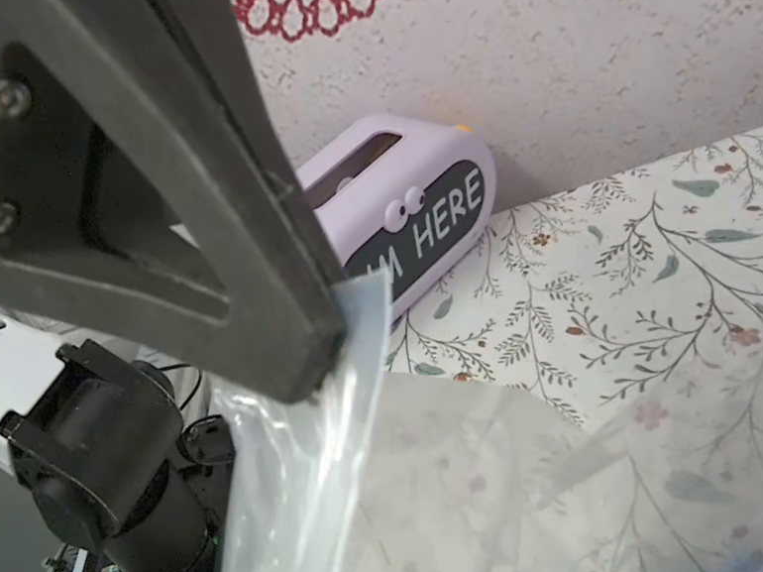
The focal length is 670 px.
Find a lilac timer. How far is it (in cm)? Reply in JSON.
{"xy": [402, 182], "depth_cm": 48.2}
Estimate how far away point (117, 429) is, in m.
0.339
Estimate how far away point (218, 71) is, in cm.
10.2
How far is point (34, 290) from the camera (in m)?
0.114
